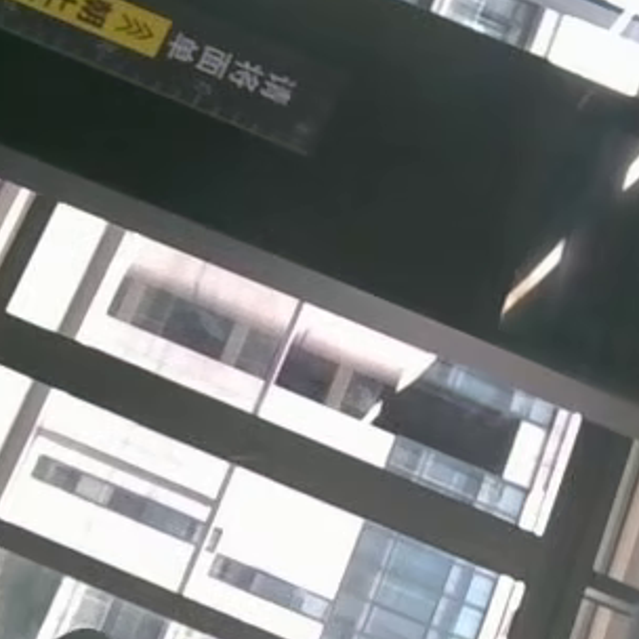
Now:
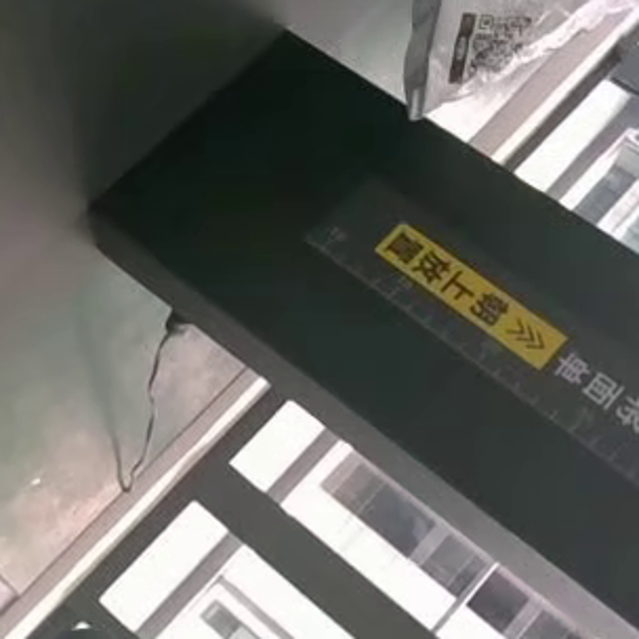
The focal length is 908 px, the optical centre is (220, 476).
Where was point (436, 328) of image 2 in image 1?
[48, 42]
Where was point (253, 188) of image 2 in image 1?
out of view
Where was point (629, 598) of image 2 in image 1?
[280, 237]
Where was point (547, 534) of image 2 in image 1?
[198, 203]
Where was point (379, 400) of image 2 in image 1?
[15, 125]
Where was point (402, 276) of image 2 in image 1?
[5, 0]
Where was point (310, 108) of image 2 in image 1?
out of view
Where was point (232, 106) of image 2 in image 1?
out of view
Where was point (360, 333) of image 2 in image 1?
out of view
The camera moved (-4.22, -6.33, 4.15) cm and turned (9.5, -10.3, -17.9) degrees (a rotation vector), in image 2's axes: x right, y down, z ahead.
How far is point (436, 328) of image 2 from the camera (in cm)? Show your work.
Same point in image 1: (48, 42)
Lens distortion: small
Without the rotation = (48, 42) rotated by (-9.5, 10.3, 17.9) degrees = (326, 210)
Shift in y = 210 - 328 = -118 px
Pixels from centre = 210 - 476 = -266 px
Depth = (focal length * move down - pixels from centre * move ahead) / shift = (908 * (-6.33) - (-266) * 4.15) / (-118) = (-5747.64 - (-1103.9)) / (-118) = -4643.74 / (-118) = 39.4 cm
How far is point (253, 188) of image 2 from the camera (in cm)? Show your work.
Same point in image 1: out of view, so can't triangulate
Depth by eye ~ 41.2 cm
